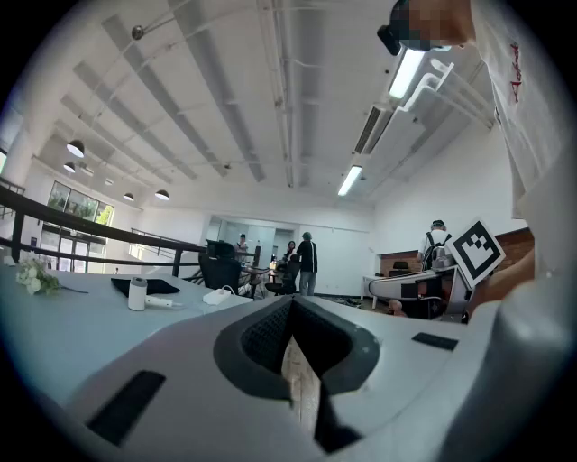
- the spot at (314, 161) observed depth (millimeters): 3318
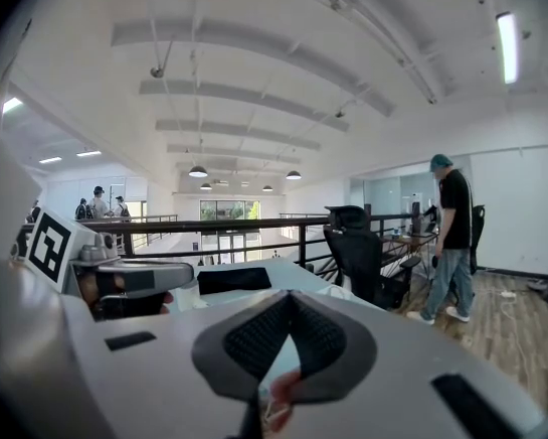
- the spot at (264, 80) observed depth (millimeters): 2444
